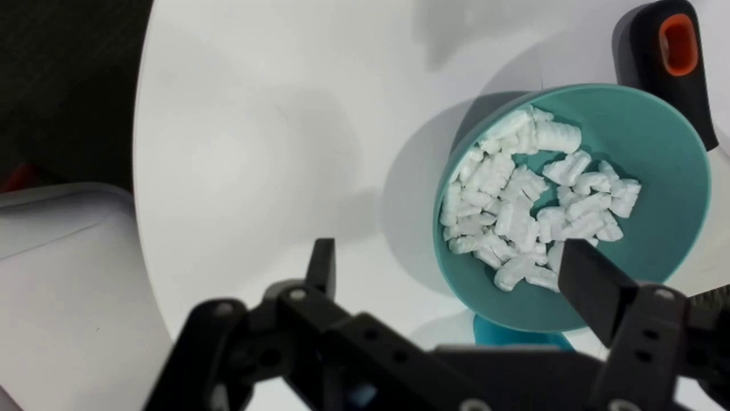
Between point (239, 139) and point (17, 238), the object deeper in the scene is point (17, 238).
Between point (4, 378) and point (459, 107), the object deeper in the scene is point (4, 378).
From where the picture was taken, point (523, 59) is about 282mm away.
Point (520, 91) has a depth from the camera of 291mm.
